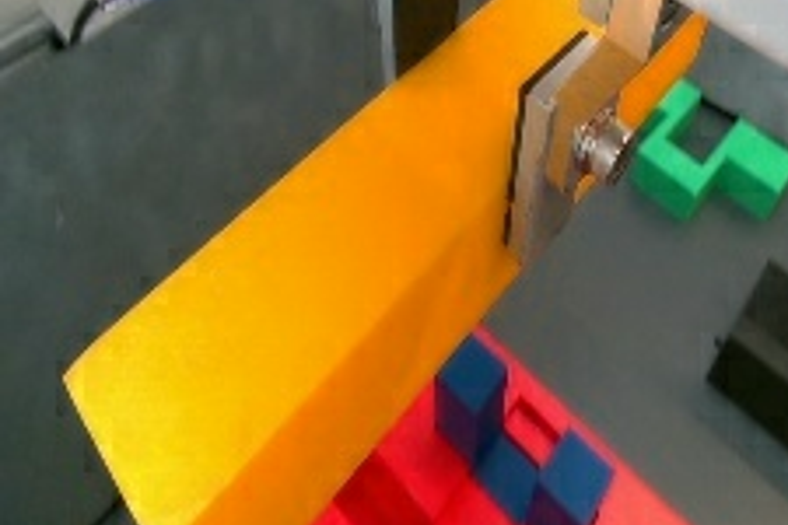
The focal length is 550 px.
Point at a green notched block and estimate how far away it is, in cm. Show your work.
Pixel: (751, 169)
Edge pixels: (676, 217), (740, 121)
Apparent span = √((740 − 676)² + (217 − 121)²) = 115 px
True span ≈ 10.1 cm
Depth = focal length × true span ÷ apparent span = 550 × 10.1 ÷ 115 = 48.3 cm
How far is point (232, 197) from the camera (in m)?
0.427
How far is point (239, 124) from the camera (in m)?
0.429
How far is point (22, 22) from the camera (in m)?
0.694
